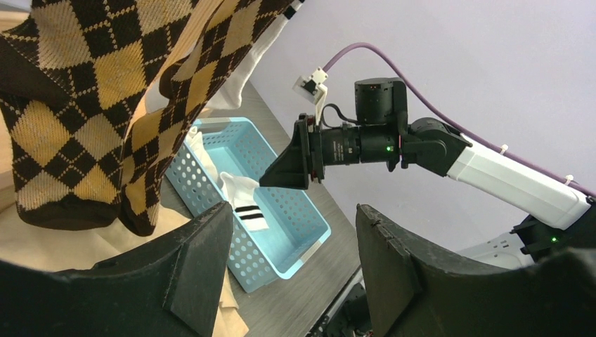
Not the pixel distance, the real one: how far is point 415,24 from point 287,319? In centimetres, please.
From point 415,24 to point 287,319 it is 74.2 cm.

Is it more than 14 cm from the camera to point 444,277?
No

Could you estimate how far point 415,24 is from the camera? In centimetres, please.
Seen from the camera, point 415,24 lies at a depth of 76.5 cm.

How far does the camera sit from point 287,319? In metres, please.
The z-distance from the camera to point 287,319 is 0.499 m.

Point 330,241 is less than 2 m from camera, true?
Yes

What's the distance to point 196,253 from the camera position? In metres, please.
The estimated depth of point 196,253 from the camera is 0.094 m.

